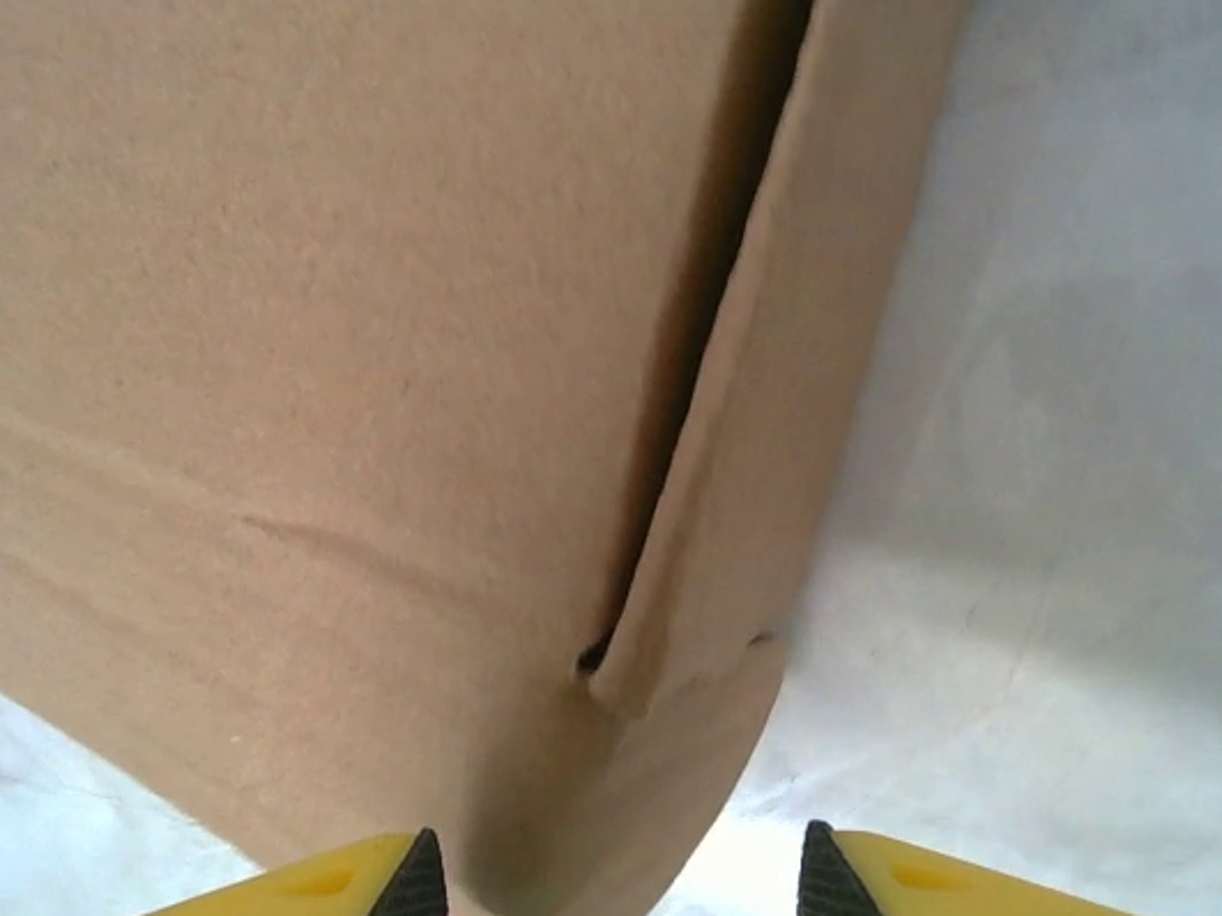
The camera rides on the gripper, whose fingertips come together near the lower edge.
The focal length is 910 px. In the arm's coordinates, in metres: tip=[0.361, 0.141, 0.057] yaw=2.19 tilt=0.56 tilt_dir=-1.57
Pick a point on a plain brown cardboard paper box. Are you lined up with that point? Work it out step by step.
Plain brown cardboard paper box: pixel (364, 426)
Spot straight below the gripper: (692, 804)
Error right in the picture ≈ -0.026 m
Error up in the picture ≈ 0.047 m
Picture right, in the arm's axes = (cos(yaw), sin(yaw)) = (cos(2.19), sin(2.19)) = (-0.580, 0.814)
Picture up, in the arm's axes = (-sin(yaw), cos(yaw)) = (-0.814, -0.580)
Move = error right × picture right + error up × picture up = -0.026 × (-0.580, 0.814) + 0.047 × (-0.814, -0.580) = (-0.023, -0.048) m
New position = tip + move = (0.361, 0.141) + (-0.023, -0.048) = (0.338, 0.093) m
Distance to move = √((-0.023)² + (-0.048)²) = 0.053 m
Lined up (within 0.02 m)? 0.053 ≥ 0.02, so no
